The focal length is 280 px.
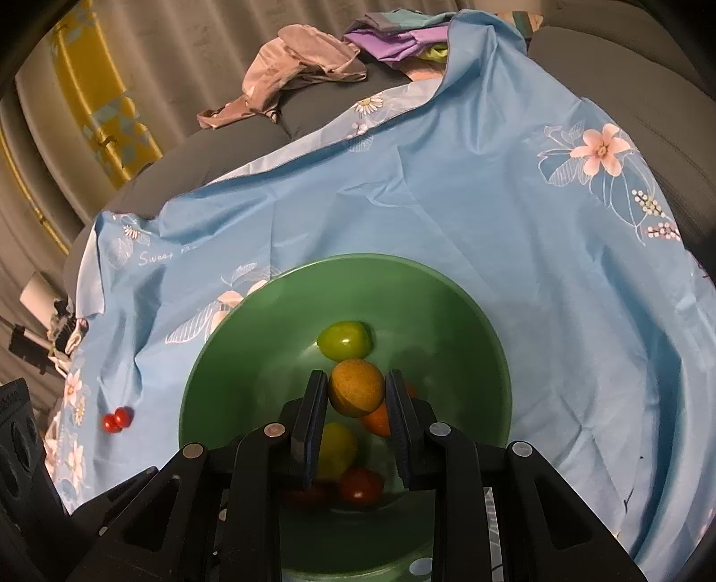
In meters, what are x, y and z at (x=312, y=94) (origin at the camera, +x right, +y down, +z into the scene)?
(-0.089, -0.422, 0.425)

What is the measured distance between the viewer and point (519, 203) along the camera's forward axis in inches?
11.87

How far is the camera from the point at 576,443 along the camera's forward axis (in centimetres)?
12.8

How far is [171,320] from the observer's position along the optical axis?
347mm

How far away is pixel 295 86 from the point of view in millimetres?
417

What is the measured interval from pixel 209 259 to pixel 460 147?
0.485m

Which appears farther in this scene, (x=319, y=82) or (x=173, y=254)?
(x=173, y=254)

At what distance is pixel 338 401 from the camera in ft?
0.372

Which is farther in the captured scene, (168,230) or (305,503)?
(168,230)

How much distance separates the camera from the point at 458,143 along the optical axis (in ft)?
1.312

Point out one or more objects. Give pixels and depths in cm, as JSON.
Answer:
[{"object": "blue cloth", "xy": [447, 201], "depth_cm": 34.1}]

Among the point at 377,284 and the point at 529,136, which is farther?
the point at 529,136

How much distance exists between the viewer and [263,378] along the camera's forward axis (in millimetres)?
229

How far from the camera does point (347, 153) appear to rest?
0.464 metres

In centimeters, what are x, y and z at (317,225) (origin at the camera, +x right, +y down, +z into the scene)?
(-5.6, -11.3, 37.1)

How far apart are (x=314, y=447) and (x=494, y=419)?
8.6cm

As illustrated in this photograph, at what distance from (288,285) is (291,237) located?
0.179 metres

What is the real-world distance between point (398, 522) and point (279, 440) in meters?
0.120
